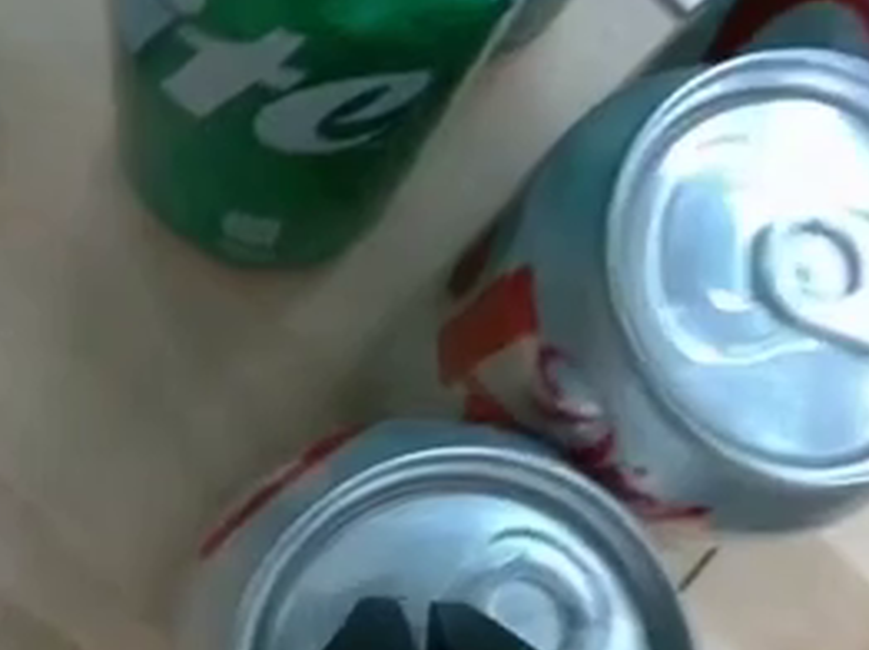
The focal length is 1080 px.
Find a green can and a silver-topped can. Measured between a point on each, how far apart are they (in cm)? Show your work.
Green can: at (313, 1), depth ≈ 13.3 cm
Silver-topped can: at (422, 512), depth ≈ 12.1 cm
Difference across the image ≈ 6.4 cm
Depth difference = 13.3 − 12.1 = 1.2 cm
Total distance = √(difference across the image² + depth difference²) = √(6.4² + 1.2²) = 6.5 cm
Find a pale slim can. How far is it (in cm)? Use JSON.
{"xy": [724, 316], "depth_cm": 12.7}
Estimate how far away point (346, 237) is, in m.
0.220
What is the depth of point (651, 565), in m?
0.123
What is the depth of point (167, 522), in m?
0.233
